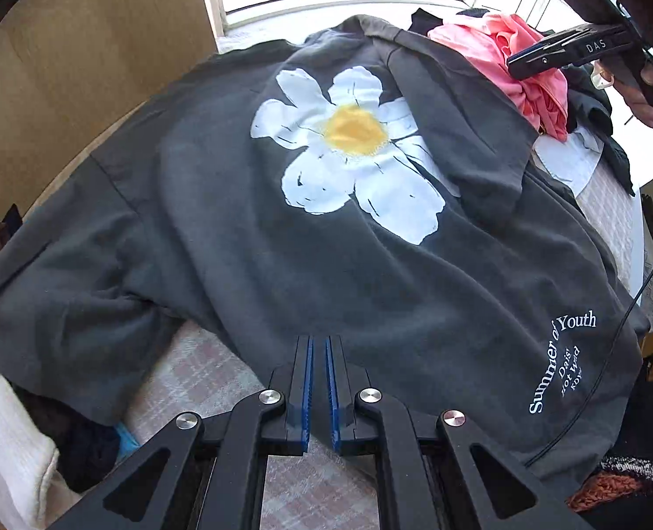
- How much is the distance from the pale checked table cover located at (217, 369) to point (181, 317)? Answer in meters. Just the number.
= 0.041
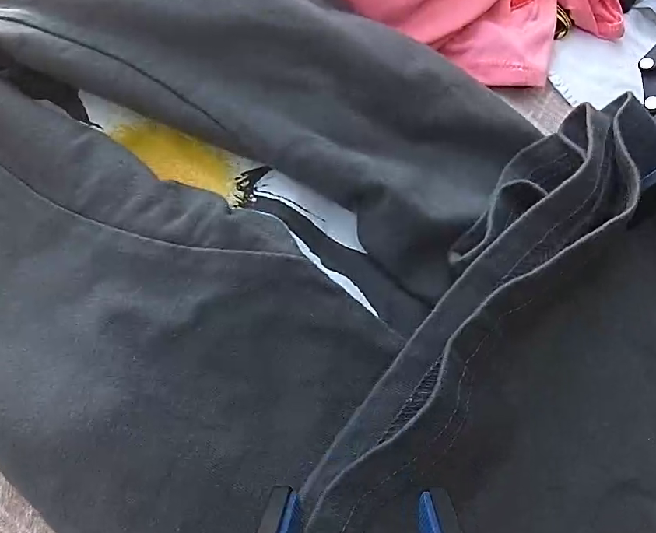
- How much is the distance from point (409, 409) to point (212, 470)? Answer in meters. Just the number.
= 0.057
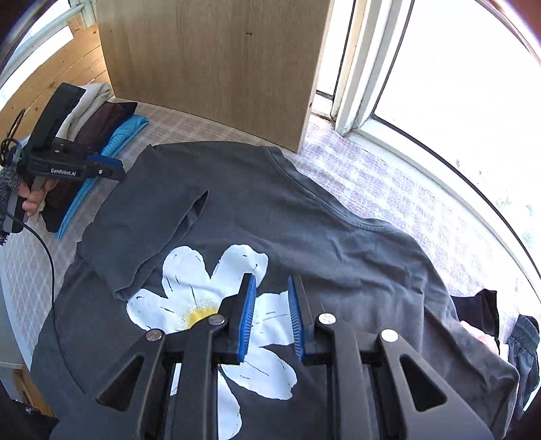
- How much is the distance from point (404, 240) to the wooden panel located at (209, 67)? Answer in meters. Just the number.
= 0.332
